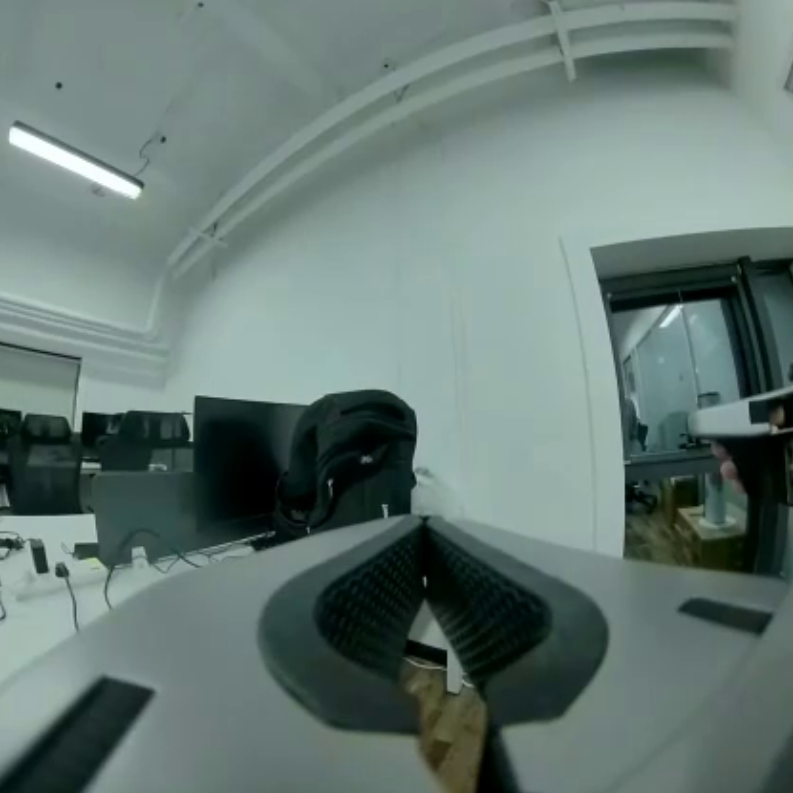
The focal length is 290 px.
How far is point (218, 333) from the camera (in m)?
2.26
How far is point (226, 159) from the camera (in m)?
1.88
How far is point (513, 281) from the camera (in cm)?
115.2
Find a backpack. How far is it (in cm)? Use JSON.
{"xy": [356, 448], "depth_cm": 58.6}
